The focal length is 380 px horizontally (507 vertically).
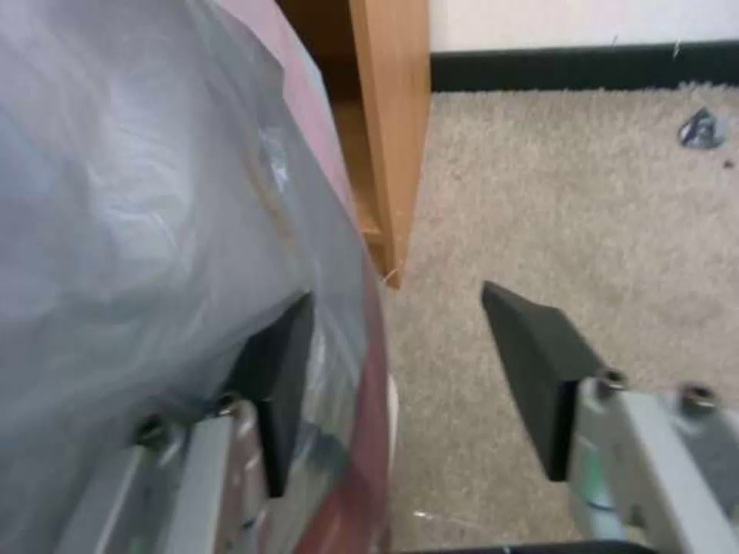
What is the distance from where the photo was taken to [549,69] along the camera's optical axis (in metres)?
0.583

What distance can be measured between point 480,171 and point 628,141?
0.678 feet

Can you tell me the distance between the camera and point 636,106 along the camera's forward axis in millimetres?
553

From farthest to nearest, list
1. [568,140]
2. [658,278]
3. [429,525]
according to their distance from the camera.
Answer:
[568,140], [658,278], [429,525]

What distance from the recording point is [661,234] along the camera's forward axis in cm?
43.8

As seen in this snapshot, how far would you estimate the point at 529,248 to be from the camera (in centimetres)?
46.2

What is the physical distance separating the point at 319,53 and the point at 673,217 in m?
0.540

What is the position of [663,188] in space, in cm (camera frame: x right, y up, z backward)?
(37.4, 8.7, -47.3)

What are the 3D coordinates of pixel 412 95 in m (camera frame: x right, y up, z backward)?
(0.053, 0.173, -0.471)

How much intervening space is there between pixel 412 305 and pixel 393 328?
0.032 metres

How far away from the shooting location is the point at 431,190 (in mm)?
538

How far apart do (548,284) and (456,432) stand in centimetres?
17.5

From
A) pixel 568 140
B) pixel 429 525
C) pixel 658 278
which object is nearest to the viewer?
pixel 429 525

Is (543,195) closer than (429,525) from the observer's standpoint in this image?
No

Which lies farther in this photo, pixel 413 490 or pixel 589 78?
pixel 589 78

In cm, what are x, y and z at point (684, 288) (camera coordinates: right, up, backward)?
(33.9, -0.8, -39.8)

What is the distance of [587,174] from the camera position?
50.6 cm

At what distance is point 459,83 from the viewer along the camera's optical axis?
2.059 ft

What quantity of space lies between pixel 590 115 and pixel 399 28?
1.147 feet

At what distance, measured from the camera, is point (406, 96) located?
1.438 ft

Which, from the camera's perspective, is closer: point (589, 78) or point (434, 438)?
point (434, 438)

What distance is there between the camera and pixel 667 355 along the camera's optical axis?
0.366 meters

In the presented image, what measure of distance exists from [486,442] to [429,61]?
455mm
